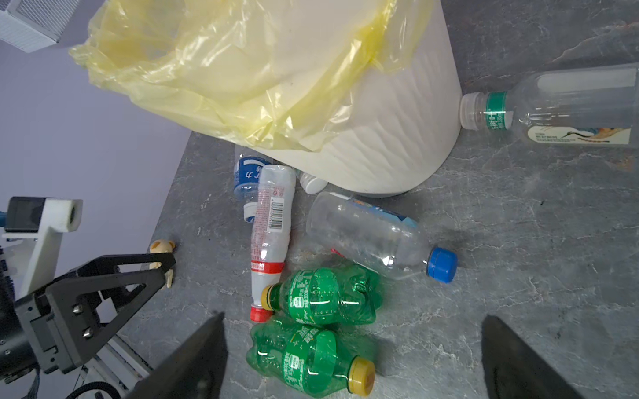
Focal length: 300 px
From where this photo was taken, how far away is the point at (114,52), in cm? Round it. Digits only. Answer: 23
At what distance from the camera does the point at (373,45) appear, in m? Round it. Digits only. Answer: 0.16
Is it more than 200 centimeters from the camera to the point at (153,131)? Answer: No
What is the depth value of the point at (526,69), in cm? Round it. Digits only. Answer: 32
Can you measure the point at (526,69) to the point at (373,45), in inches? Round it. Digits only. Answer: 11
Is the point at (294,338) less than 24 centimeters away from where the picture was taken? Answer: No
